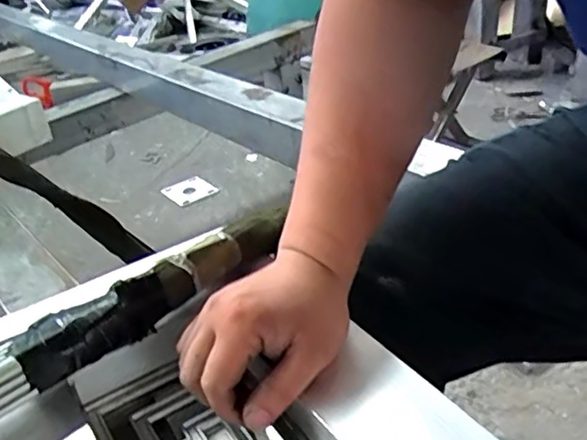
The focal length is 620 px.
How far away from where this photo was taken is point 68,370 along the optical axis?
15.54 inches

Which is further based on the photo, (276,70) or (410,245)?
(276,70)

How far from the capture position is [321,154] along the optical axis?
0.429 meters

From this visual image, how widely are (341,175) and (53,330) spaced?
217 mm

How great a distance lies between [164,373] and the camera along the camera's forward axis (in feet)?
1.501

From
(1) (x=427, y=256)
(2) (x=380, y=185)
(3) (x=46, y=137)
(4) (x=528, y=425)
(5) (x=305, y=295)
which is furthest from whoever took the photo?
(3) (x=46, y=137)

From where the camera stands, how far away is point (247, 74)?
5.783ft

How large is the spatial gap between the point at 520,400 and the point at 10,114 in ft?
3.056

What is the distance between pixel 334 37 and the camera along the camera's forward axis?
1.433ft

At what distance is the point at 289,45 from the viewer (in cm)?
186.0

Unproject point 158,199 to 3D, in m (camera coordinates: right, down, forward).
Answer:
(-0.400, -0.060, 1.822)

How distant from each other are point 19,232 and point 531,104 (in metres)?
1.775

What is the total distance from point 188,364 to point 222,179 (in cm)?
151.3

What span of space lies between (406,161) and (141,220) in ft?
4.549

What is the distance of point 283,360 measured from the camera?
1.234 ft

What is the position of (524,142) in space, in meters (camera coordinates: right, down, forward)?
(0.182, -0.061, 0.514)

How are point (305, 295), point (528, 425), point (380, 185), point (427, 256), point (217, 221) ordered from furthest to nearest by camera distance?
point (217, 221) → point (528, 425) → point (427, 256) → point (380, 185) → point (305, 295)

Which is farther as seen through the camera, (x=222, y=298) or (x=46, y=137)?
(x=46, y=137)

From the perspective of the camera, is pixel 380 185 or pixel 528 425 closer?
pixel 380 185

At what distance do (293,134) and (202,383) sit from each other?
65.2 centimetres

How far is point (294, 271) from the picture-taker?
401mm

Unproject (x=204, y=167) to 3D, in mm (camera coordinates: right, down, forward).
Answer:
(-282, -166, 1956)

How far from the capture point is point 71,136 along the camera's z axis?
4.679 ft
